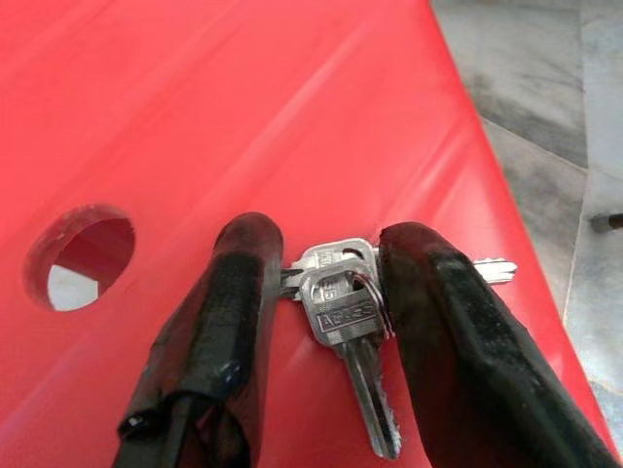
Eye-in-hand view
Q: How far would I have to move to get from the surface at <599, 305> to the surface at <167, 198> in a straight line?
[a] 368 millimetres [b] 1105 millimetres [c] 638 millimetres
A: [c] 638 millimetres
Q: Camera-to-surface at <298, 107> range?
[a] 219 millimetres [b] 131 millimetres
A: [b] 131 millimetres
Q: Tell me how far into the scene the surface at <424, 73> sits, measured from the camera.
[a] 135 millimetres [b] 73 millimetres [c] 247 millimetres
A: [a] 135 millimetres
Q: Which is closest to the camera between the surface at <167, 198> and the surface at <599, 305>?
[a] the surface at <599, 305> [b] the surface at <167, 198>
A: [b] the surface at <167, 198>
